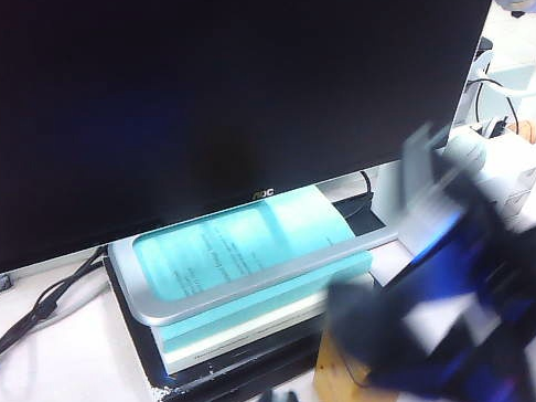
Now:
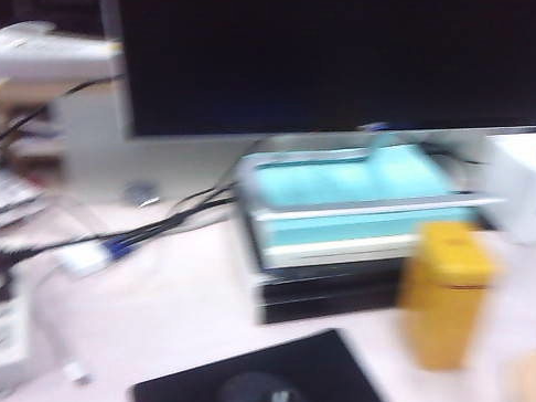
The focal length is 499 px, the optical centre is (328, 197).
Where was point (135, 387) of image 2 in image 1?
out of view
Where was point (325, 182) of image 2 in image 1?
[217, 251]
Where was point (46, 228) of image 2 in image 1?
out of view
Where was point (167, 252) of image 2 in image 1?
[40, 357]
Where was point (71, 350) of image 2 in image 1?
out of view
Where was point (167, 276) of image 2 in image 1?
[46, 394]
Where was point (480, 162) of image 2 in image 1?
hidden
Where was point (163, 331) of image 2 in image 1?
out of view
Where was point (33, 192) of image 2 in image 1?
out of view
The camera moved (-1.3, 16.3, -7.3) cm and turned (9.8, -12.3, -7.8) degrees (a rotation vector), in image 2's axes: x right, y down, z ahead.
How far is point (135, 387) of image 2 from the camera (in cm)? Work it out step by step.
In image 1: out of view, so can't triangulate
Depth by eye ≈ 46.9 cm
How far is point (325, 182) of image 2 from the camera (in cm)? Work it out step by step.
In image 1: (217, 251)
Lens distortion: small
Corrected for the turn = (217, 251) rotated by (-9.8, 12.3, 7.8) degrees = (312, 329)
Parallax in y = 329 − 182 = 147 px
Pixels from centre = 329 − 197 = 132 px
Depth = (focal length × move down − pixels from centre × move ahead) / parallax = (499 × 16.3 − 132 × (-7.3)) / 147 = (8133.7 − (-963.6)) / 147 = 9097.3 / 147 = 61.9 cm
